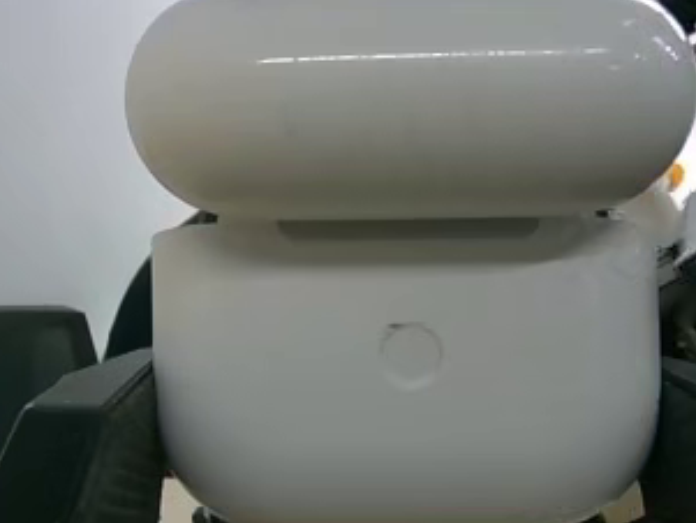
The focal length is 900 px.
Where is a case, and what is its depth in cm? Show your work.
Location: (410, 253)
Endpoints: (153, 266), (655, 251)
Span in pixels = √((655 - 153)² + (266 - 251)²) = 502 px
Real span ≈ 5.0 cm
Depth = focal length × real span / span in pixels = 900 × 5.0 / 502 = 9.0 cm
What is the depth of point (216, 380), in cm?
8.7
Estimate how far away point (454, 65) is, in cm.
7.6
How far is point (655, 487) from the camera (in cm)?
9.3
